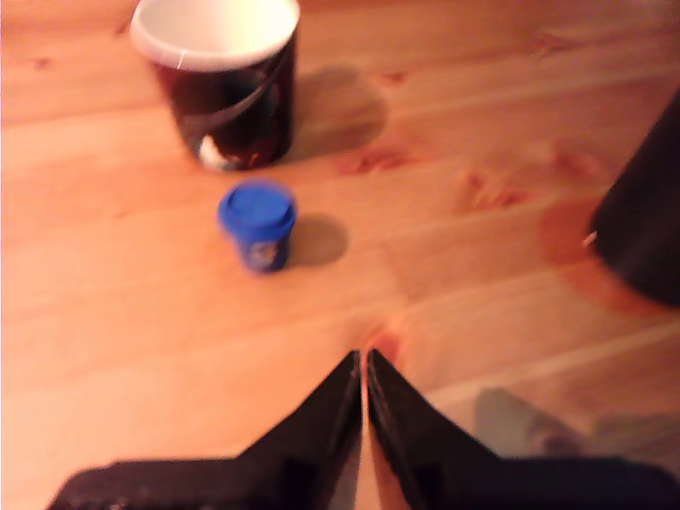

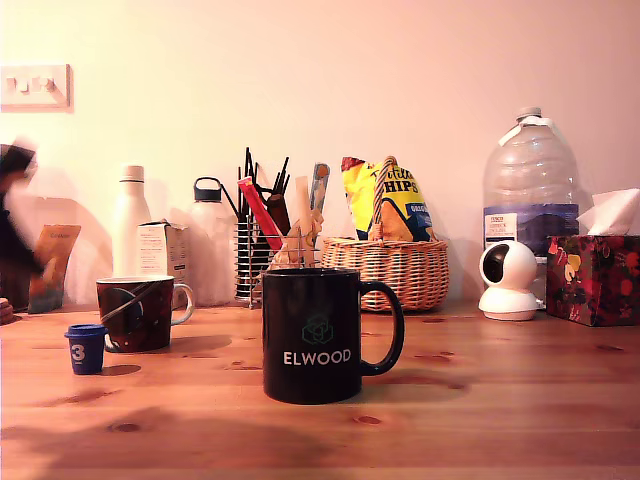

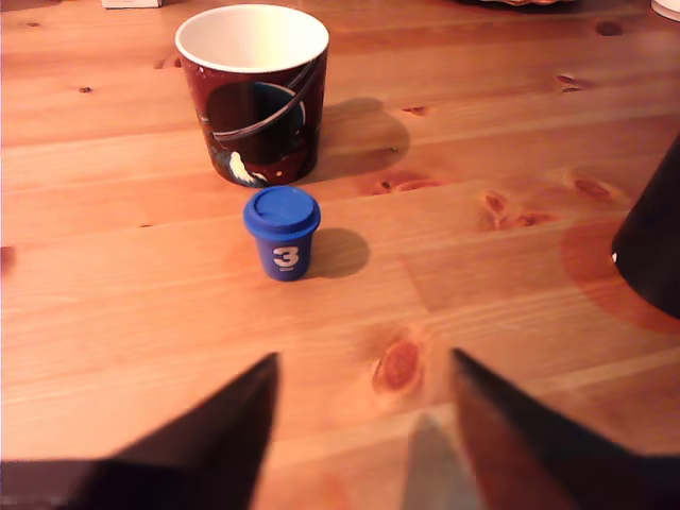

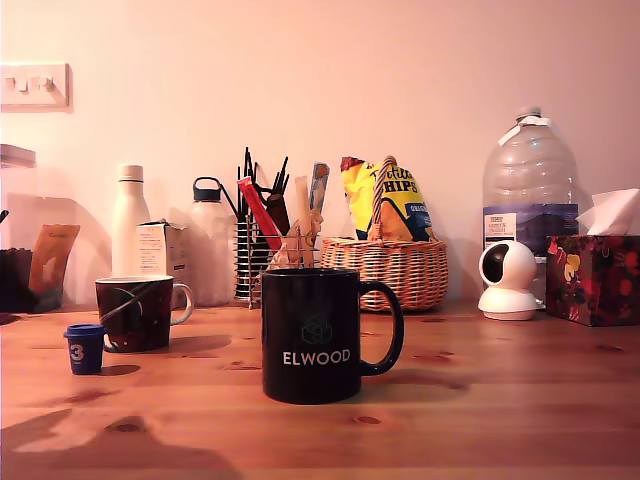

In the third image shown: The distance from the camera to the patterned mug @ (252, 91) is 9.7 inches.
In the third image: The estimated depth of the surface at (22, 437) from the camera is 7.5 inches.
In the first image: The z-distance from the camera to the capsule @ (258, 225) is 8.4 inches.
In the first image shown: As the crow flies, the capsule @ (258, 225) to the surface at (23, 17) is 12.5 inches.
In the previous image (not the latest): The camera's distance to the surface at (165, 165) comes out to 12.2 inches.
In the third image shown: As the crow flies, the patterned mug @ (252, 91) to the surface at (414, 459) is 7.4 inches.
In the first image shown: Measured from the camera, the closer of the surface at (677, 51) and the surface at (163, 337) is the surface at (163, 337).
